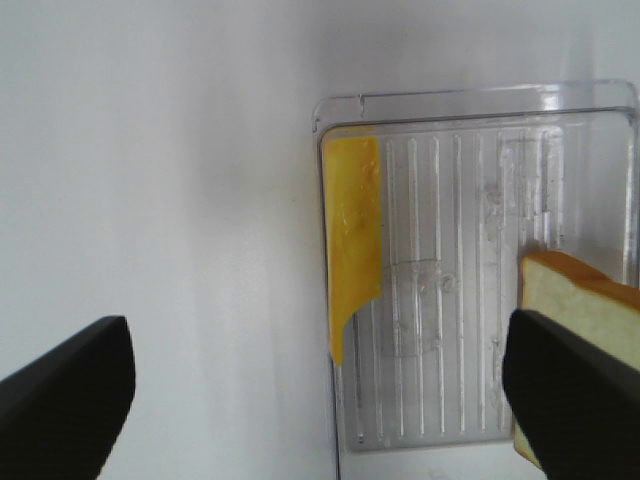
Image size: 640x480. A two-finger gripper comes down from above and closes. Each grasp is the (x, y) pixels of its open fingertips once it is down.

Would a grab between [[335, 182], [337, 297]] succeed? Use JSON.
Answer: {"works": false, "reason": "too_narrow"}

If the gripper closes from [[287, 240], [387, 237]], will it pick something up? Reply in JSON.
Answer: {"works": true}

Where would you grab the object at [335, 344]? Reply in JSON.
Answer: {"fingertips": [[287, 228], [384, 260]]}

